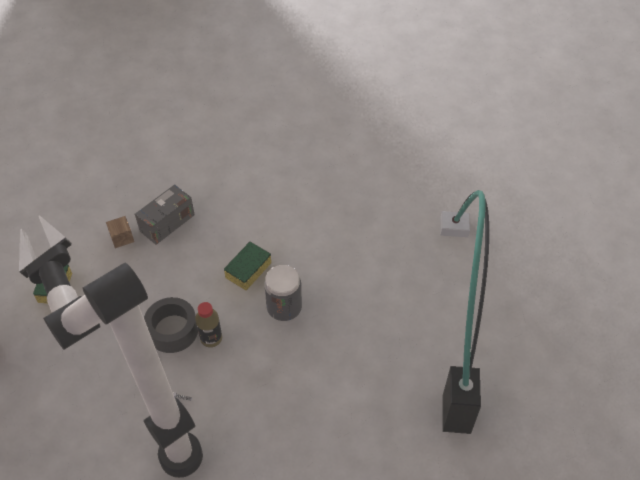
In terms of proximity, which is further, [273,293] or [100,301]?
[273,293]

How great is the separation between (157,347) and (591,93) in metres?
1.331

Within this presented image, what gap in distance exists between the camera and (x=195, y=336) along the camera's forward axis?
5.664ft

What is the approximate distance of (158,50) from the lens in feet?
7.517

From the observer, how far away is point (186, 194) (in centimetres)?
188.4

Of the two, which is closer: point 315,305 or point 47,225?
point 47,225

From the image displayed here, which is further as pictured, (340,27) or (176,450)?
(340,27)

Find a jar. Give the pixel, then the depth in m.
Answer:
[283,293], 1.669 m

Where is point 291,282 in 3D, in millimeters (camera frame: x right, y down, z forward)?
(-59, 88, 1682)

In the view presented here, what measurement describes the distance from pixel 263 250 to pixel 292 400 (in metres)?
0.359

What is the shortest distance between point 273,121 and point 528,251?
28.96 inches

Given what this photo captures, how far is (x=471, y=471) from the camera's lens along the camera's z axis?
1.556m

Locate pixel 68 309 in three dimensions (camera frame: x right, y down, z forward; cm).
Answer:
(-39.8, 11.0, 128.3)

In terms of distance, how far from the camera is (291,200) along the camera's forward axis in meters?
1.961

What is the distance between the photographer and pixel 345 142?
2.077m

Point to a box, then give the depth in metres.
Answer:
[165,214], 1.848 metres

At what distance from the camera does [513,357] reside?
1704 mm

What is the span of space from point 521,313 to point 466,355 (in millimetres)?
348

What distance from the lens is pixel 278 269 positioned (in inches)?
67.00
